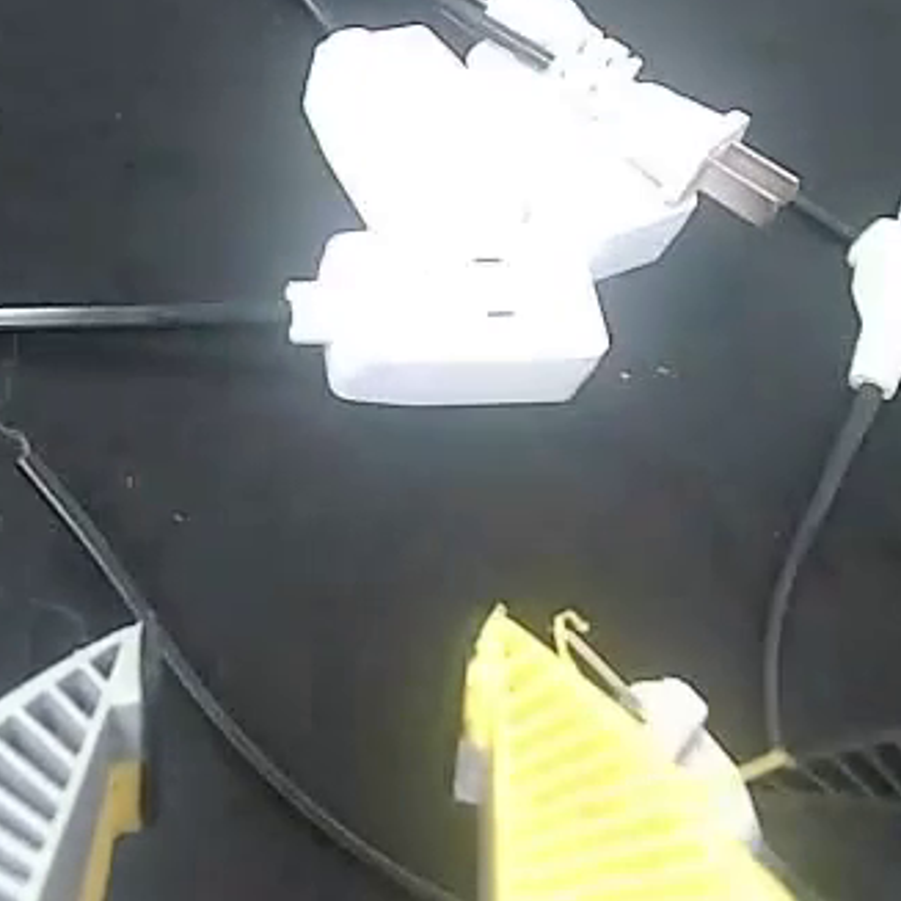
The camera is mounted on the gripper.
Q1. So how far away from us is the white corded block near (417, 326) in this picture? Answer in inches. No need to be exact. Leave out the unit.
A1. 9

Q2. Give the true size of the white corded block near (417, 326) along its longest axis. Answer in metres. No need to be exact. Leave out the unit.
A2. 0.06

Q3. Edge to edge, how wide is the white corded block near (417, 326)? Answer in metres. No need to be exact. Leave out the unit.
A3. 0.03

